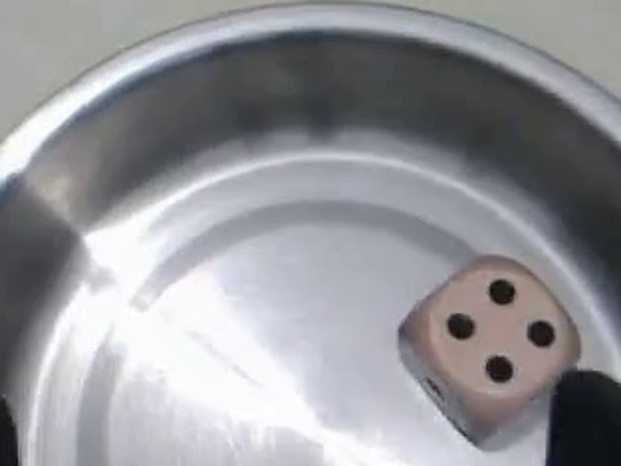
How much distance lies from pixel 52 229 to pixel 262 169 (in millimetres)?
55

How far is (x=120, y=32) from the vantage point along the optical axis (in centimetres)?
26.8

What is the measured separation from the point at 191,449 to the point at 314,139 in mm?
82

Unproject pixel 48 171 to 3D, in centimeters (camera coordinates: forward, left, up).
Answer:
(21.6, 5.9, 1.4)

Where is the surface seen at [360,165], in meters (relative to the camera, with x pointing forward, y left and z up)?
(0.247, -0.012, 0.017)

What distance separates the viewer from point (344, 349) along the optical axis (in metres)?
0.23

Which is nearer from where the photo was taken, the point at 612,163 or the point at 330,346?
the point at 612,163

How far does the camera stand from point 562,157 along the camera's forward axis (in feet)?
0.72

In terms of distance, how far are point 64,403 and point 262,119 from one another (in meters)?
0.08

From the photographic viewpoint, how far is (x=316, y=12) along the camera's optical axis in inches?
8.61

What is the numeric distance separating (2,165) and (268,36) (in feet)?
0.21

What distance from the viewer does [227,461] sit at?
229 mm

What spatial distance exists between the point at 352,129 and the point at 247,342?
0.06m

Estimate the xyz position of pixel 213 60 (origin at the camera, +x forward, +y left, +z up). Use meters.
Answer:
(0.221, 0.022, 0.039)

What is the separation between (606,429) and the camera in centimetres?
10.4

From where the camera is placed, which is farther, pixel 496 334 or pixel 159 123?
pixel 159 123

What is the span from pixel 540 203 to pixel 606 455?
135 mm

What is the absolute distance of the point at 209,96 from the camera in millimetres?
229

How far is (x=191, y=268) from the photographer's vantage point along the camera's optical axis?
240 millimetres

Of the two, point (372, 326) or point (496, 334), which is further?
point (372, 326)

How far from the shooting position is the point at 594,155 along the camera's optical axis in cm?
21.1
